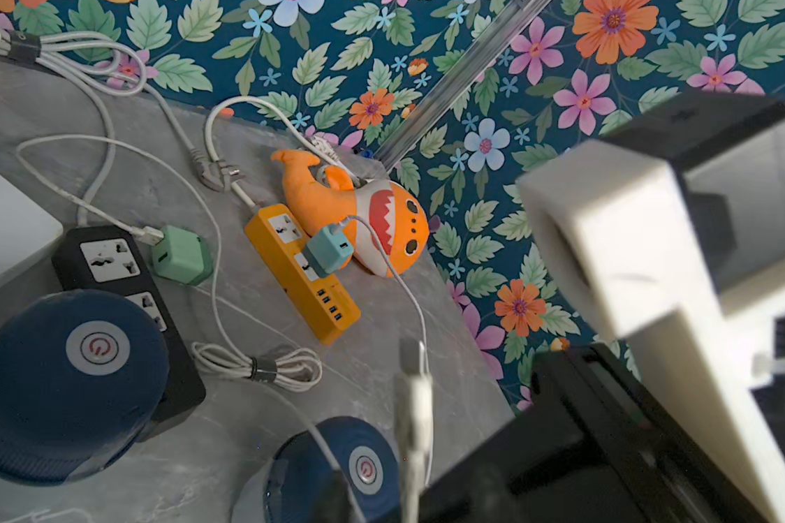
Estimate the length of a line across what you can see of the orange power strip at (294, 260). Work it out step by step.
Real span ~ 15.5 cm
Endpoints: (259, 211), (344, 331)
Apparent span = sqrt((344 - 259)**2 + (331 - 211)**2) = 147 px
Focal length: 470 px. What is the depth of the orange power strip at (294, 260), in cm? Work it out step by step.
Distance from the camera = focal length * real span / apparent span = 470 * 15.5 / 147 = 49.6 cm
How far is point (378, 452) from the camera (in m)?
0.33
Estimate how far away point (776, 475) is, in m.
0.10
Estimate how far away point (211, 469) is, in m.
0.36
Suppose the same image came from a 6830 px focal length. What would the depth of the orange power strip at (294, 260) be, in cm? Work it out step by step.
Distance from the camera = focal length * real span / apparent span = 6830 * 15.5 / 147 = 720.2 cm
